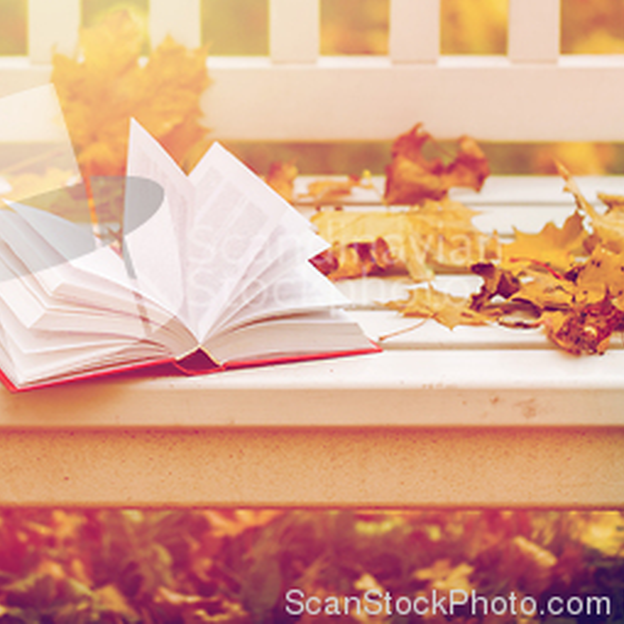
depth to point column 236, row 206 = 1184 mm
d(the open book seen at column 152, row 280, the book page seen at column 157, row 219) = 45 mm
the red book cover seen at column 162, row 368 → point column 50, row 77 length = 540 mm
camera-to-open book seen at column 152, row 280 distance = 1136 mm
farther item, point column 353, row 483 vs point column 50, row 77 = point column 50, row 77
